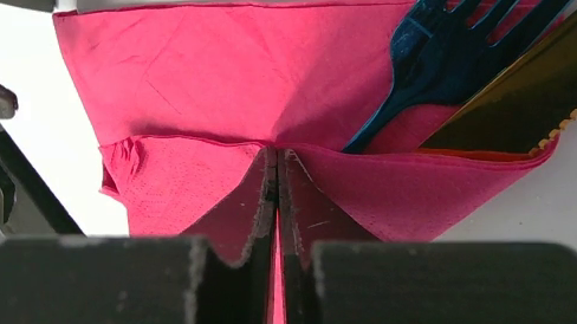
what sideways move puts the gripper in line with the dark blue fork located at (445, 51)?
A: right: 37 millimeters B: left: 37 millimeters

A: right: 37 millimeters

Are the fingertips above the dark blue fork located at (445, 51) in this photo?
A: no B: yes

A: no

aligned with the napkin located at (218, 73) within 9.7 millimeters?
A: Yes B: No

B: No

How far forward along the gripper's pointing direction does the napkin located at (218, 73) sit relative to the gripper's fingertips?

26 millimeters.

